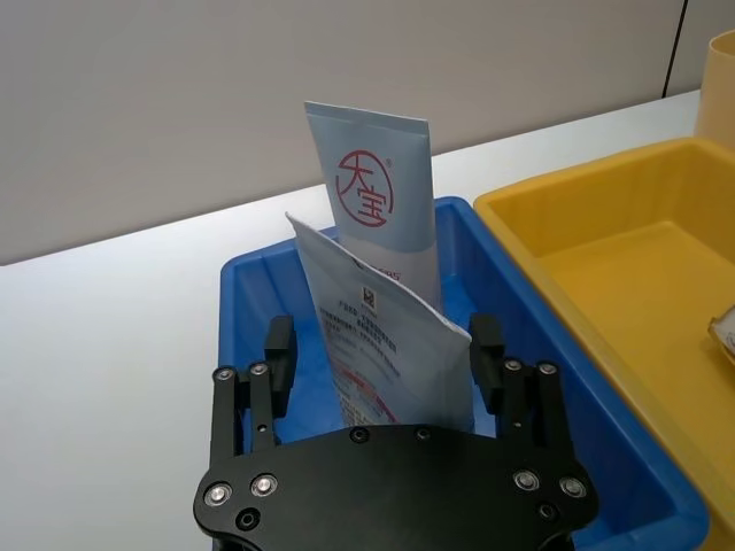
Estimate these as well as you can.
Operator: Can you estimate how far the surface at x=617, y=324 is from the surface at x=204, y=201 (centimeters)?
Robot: 40.8cm
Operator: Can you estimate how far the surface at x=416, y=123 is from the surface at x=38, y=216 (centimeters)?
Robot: 44.0cm
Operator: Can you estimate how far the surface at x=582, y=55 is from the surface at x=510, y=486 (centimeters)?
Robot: 51.9cm
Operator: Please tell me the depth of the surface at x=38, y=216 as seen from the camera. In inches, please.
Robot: 17.6in
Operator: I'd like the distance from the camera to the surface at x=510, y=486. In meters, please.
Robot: 0.106m
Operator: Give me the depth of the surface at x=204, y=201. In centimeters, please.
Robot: 49.0cm
